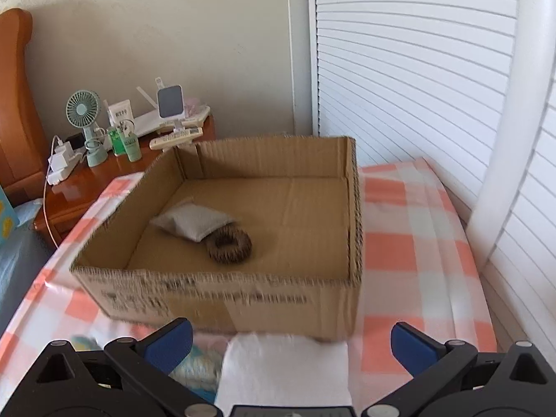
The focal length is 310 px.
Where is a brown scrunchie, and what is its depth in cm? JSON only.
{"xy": [228, 244], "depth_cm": 31.4}
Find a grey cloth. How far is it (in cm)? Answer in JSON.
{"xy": [194, 222], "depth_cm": 31.5}
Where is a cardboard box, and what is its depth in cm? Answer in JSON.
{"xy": [290, 192], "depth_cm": 39.5}
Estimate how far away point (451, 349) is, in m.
0.09
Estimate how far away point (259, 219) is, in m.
0.35
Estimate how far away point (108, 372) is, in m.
0.07
